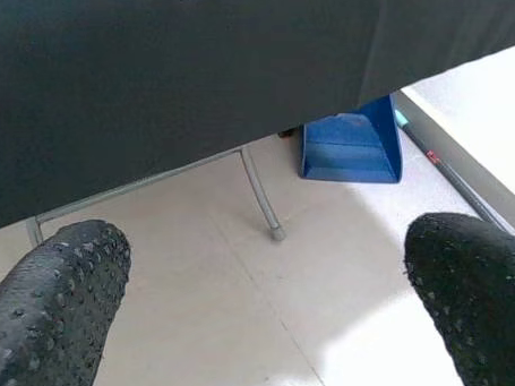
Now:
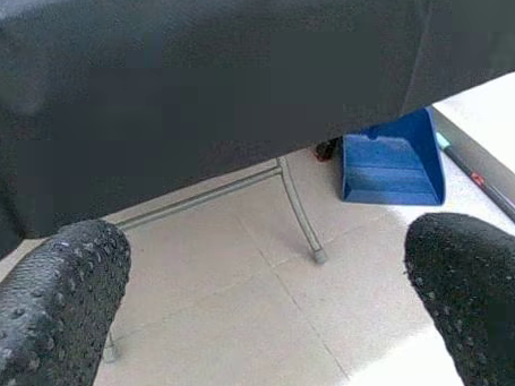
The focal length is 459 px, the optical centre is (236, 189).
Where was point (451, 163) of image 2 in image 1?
[408, 141]
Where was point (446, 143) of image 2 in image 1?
[405, 120]
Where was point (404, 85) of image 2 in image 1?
[361, 73]
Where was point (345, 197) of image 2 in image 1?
[304, 175]
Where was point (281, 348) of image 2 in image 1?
[238, 325]
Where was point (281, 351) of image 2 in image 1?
[238, 329]
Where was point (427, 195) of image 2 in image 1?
[384, 172]
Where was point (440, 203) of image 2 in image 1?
[397, 180]
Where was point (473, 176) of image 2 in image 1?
[429, 153]
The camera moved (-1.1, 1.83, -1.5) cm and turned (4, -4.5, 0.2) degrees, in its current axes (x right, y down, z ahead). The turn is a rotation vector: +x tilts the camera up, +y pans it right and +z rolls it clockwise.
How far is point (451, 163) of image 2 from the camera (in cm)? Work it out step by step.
In image 1: (408, 141)
Lens distortion: small
With the camera's turn undone = (408, 141) rotated by (-4, 4.5, -0.2) degrees = (449, 171)
Shift in y = 171 - 163 = 8 px, too small to triangulate
Depth: about 114.5 cm
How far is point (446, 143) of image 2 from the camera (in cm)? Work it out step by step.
In image 1: (405, 120)
Lens distortion: small
With the camera's turn undone = (405, 120) rotated by (-4, 4.5, -0.2) degrees = (445, 150)
Shift in y = 150 - 143 = 7 px, too small to triangulate
Depth: about 116.7 cm
